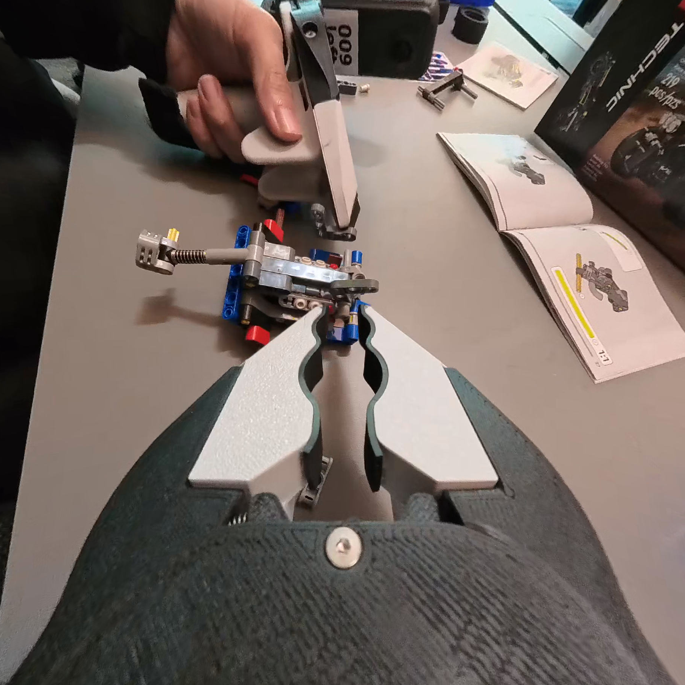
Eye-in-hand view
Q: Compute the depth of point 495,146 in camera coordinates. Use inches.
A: about 11.9in
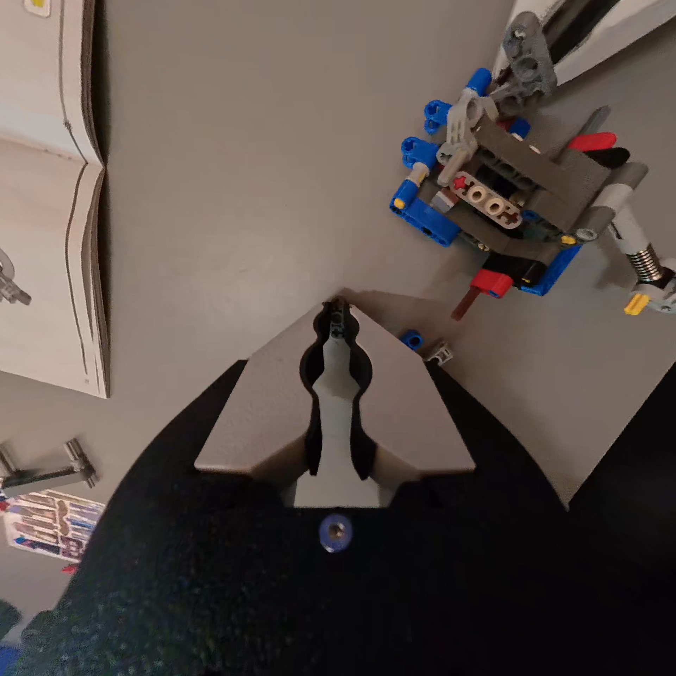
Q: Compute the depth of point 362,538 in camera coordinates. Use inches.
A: about 1.9in
